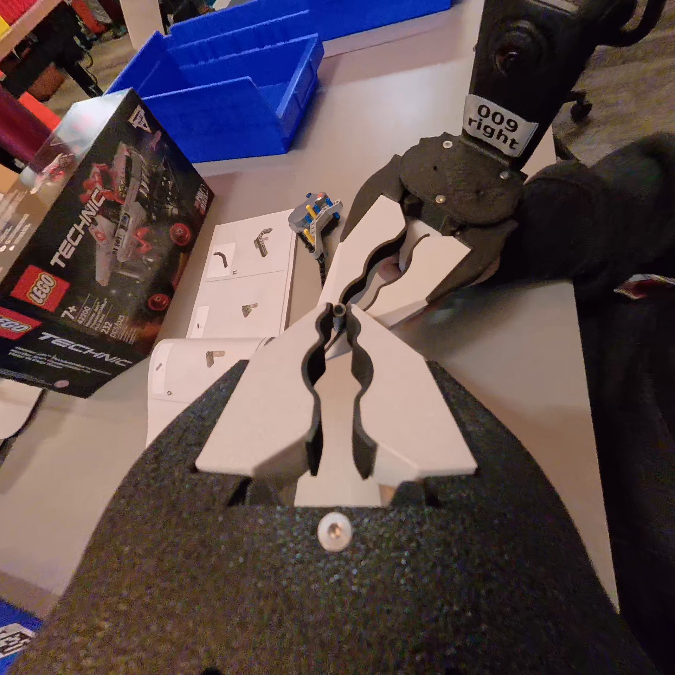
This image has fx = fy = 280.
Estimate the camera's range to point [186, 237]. I'd say 382 mm.
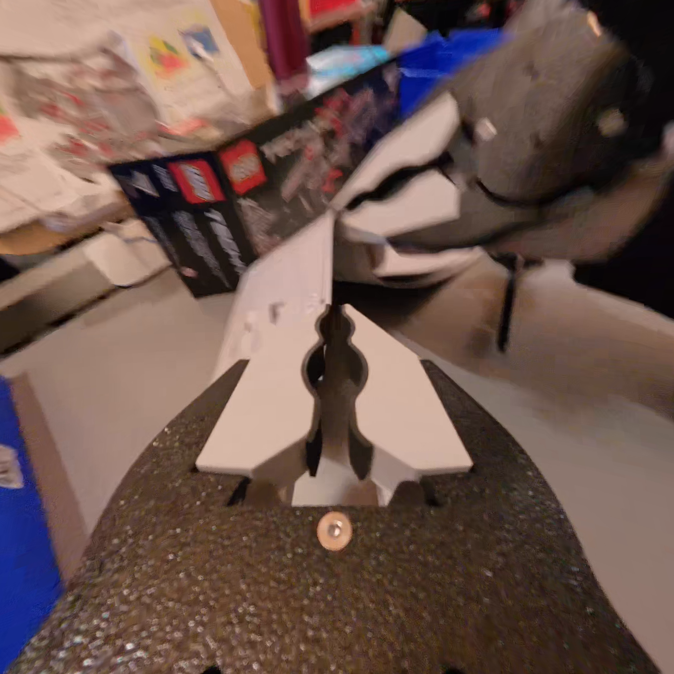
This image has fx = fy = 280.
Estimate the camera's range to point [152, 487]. I'd say 60 mm.
